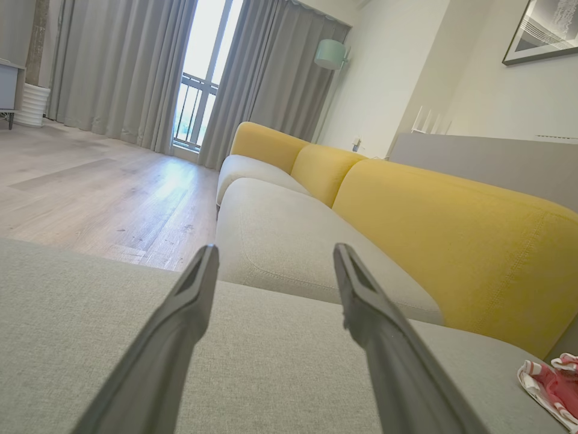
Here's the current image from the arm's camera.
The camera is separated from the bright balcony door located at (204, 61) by 3.43 metres.
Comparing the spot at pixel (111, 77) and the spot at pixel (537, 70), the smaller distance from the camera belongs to the spot at pixel (537, 70).
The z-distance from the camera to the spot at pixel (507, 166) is 1.13 metres.
